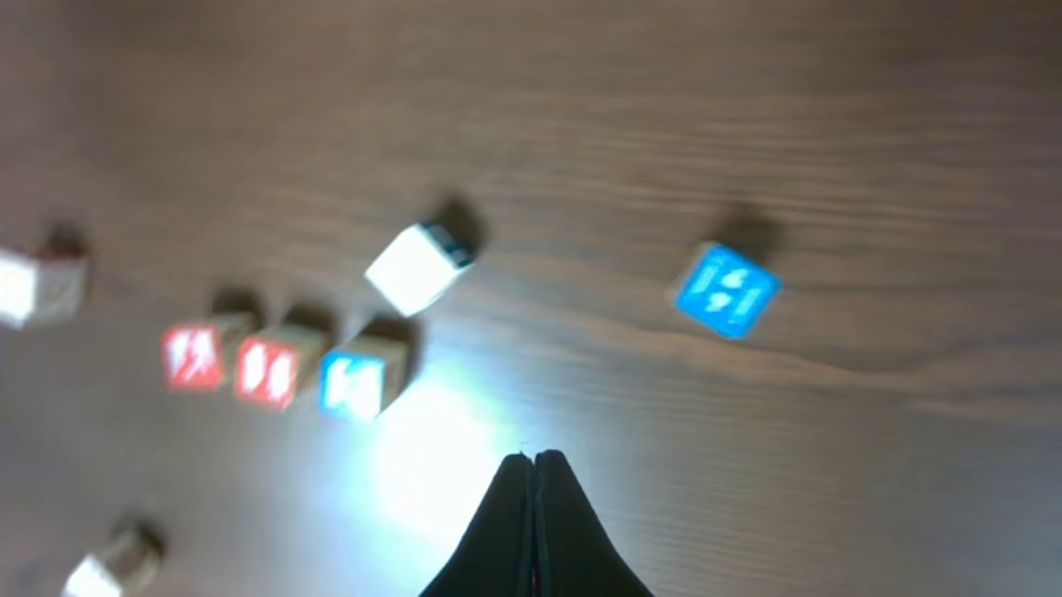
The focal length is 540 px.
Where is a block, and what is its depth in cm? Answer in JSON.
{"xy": [727, 289], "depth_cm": 21.8}
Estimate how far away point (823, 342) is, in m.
0.245
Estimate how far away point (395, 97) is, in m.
0.261
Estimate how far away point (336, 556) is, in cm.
31.7
